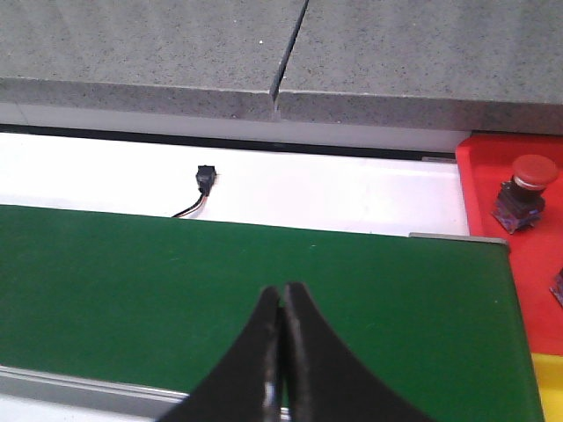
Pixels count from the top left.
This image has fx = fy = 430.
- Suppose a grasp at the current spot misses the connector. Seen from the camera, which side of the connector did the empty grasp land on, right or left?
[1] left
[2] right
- [2]
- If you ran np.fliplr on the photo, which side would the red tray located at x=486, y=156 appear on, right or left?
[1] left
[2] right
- [1]
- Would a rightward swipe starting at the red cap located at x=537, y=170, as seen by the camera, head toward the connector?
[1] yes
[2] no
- [2]
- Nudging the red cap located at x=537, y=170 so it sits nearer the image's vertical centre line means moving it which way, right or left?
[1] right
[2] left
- [2]
